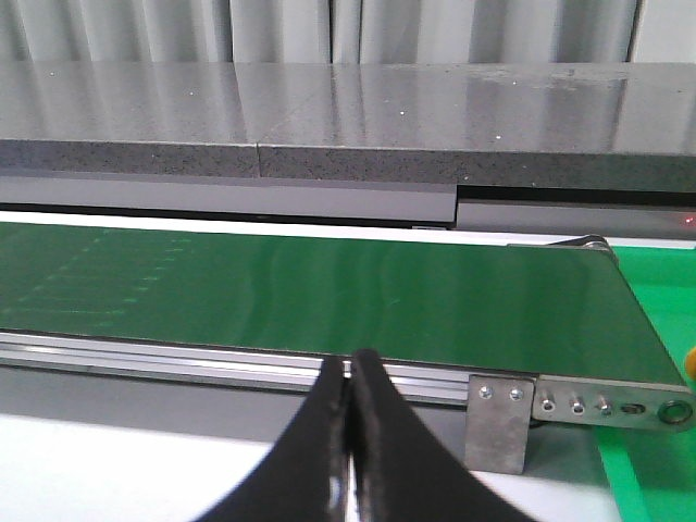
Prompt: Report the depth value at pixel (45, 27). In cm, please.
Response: Around 119.7 centimetres.

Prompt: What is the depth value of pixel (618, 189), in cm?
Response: 53.7 centimetres from the camera.

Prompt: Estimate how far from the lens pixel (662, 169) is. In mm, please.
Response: Depth: 520 millimetres.

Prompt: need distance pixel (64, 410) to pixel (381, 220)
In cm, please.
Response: approx 37.0 centimetres

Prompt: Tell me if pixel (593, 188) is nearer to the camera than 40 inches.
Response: yes

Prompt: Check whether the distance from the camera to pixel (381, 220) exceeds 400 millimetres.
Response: yes

